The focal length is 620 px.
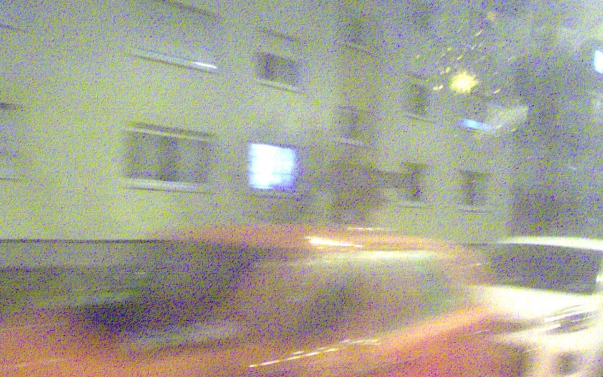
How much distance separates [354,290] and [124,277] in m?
1.24

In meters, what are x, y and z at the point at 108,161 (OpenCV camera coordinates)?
(-4.05, -0.57, 12.62)

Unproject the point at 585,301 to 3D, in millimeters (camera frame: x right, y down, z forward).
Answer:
(2436, 970, 5968)

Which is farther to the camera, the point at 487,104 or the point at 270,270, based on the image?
the point at 487,104

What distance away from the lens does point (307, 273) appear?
111 inches

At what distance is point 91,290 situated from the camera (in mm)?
3229

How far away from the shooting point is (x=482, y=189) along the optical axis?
81.3ft

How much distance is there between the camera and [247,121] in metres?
15.6

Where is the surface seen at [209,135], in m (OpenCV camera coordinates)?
(-2.25, -1.24, 14.94)

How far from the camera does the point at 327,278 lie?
9.69ft

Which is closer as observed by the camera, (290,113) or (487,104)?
(290,113)

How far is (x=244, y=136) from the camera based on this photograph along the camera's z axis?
1553 centimetres

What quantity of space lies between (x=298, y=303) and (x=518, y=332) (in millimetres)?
2262

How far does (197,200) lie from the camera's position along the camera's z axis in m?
14.4

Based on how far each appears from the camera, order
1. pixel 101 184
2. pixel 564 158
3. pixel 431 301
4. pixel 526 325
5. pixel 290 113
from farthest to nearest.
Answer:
pixel 564 158 → pixel 290 113 → pixel 101 184 → pixel 526 325 → pixel 431 301

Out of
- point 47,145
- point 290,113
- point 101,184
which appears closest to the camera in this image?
point 47,145

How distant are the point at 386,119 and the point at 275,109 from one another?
15.5 ft

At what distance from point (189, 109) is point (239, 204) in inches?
104

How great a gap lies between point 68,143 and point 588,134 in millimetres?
33202

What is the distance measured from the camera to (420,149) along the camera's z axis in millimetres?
21312

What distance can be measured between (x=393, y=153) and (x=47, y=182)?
11602mm

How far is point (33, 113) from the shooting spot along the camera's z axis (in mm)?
11401

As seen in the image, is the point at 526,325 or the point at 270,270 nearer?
the point at 270,270
